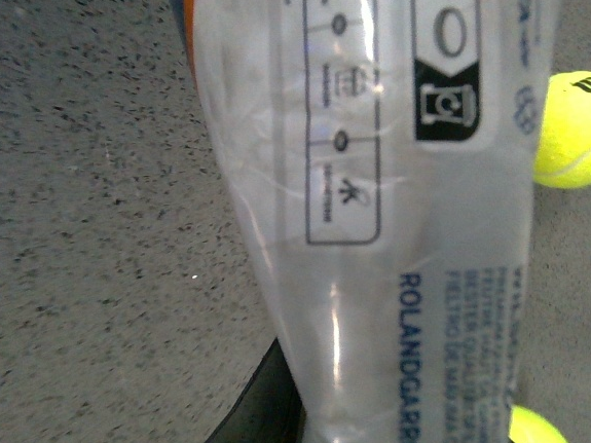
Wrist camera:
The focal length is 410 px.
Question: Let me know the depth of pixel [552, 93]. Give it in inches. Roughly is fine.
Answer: 9

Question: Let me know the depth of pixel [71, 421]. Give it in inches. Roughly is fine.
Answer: 6

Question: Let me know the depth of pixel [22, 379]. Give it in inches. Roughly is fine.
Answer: 6

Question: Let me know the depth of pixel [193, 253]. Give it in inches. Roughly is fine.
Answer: 7

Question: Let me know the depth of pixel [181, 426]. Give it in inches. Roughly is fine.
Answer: 7

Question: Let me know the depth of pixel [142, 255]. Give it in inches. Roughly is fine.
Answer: 7

